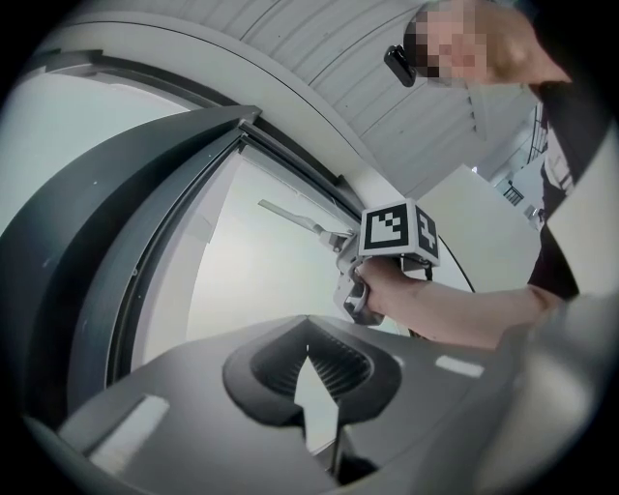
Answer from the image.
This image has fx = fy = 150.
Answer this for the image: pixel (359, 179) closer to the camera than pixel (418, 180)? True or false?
true
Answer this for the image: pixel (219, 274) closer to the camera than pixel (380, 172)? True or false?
true
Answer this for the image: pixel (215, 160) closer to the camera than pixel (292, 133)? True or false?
true
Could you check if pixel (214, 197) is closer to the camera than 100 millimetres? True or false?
false
